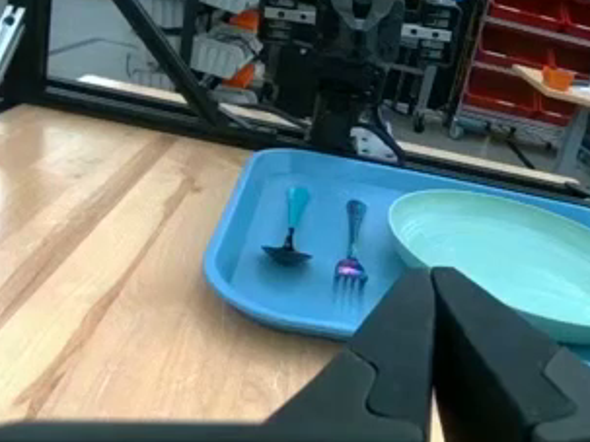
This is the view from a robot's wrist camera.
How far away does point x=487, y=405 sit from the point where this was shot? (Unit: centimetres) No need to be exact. 7 centimetres
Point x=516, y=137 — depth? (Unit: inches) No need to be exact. 165 inches
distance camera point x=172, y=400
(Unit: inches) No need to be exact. 13 inches
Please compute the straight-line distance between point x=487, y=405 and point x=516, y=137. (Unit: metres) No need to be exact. 4.42 metres
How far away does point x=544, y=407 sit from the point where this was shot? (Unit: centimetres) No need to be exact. 6 centimetres
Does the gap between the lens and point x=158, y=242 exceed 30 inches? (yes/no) No
